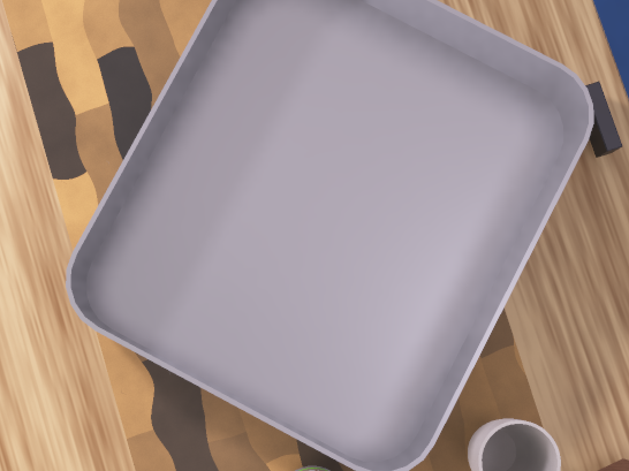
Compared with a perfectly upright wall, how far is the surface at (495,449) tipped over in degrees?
90 deg.
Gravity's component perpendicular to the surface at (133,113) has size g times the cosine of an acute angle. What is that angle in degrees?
0 deg.
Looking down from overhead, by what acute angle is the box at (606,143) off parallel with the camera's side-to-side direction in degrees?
72 deg.
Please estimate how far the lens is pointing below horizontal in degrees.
83 deg.
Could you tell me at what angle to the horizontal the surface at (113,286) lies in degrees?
0 deg.
